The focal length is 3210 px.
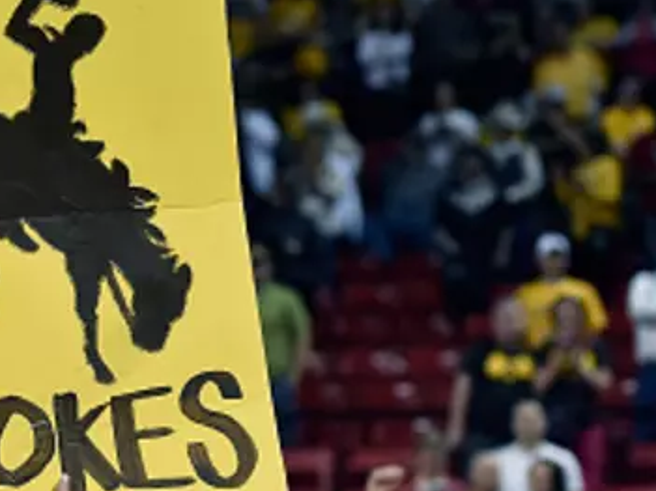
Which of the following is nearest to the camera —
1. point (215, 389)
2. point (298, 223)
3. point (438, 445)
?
point (215, 389)

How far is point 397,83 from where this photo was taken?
73.9ft

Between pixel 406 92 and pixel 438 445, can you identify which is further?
pixel 406 92

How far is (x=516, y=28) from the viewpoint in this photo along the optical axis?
902 inches

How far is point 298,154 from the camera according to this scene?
2106cm

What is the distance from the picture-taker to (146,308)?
22.9 ft

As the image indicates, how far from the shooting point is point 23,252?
23.0ft

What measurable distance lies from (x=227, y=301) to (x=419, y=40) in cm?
1571

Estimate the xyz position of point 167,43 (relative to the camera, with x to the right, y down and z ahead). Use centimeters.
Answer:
(-36, -45, 723)

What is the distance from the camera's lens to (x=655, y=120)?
2156cm

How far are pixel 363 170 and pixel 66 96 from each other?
49.5 ft

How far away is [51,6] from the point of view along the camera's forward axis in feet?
23.6

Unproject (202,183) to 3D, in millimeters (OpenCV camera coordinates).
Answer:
(-279, -138, 7164)

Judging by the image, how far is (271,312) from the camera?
19.0 metres

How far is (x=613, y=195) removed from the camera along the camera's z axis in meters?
20.7

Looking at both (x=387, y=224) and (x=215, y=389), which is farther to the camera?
(x=387, y=224)

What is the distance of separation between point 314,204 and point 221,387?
1354 cm

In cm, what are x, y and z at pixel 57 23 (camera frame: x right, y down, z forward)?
(-60, -50, 717)

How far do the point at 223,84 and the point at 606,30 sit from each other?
15993 millimetres

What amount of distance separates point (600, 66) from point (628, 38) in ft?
2.03

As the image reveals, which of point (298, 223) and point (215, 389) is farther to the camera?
point (298, 223)

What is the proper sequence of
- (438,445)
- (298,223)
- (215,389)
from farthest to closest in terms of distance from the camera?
(298,223), (438,445), (215,389)

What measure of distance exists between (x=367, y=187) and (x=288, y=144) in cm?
66
